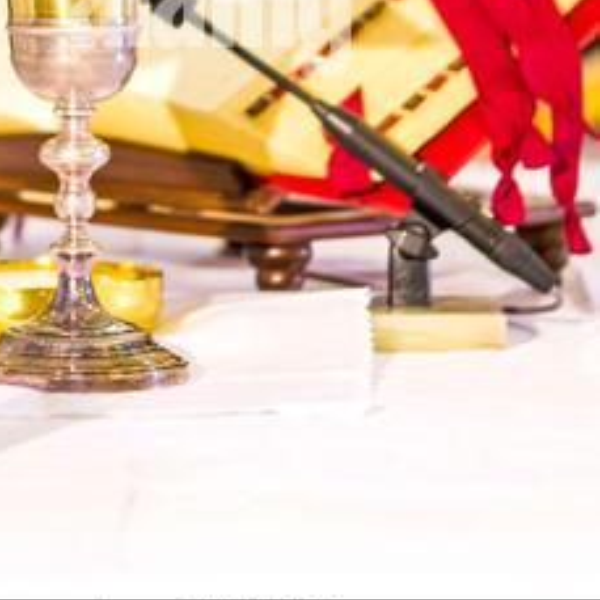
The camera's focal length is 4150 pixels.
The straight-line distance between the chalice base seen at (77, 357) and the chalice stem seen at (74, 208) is 7.4cm.
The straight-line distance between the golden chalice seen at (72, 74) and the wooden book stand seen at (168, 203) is 37.7cm.
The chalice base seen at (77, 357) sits 203.8cm from the camera.
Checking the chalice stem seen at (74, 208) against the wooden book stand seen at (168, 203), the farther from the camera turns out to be the wooden book stand.
